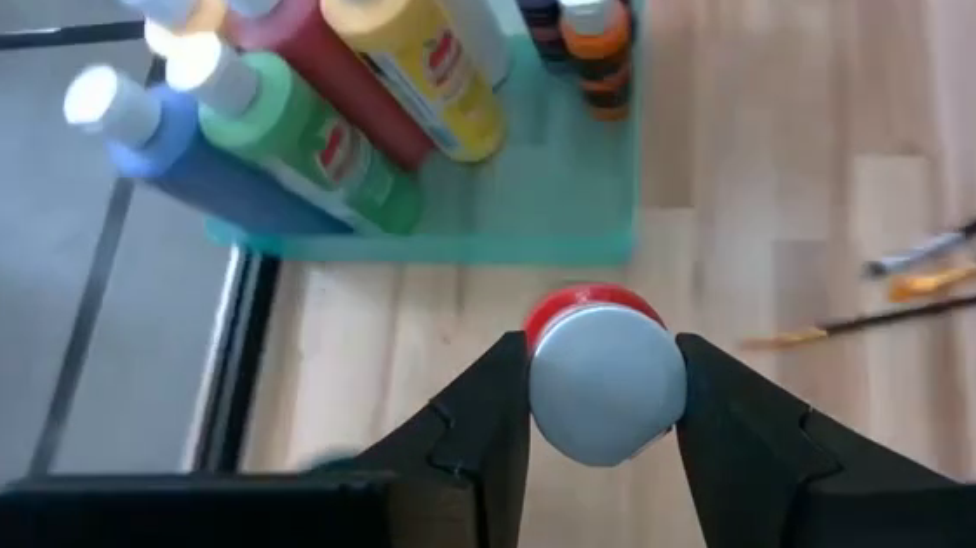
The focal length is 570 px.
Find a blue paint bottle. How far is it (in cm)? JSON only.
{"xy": [148, 122], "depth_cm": 24.7}
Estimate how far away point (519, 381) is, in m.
0.086
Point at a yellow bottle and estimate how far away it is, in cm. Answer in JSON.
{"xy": [380, 6], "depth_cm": 24.6}
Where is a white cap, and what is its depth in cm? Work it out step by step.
Pixel: (113, 108)
Edges: (100, 133), (127, 79)
Apparent size = sqrt((127 - 100)^2 + (133 - 79)^2) = 60 px
Actual size ≈ 2.6 cm
Depth = focal length * actual size / apparent size = 570 * 2.6 / 60 = 24.7 cm
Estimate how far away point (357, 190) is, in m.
0.311
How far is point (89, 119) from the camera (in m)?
0.233
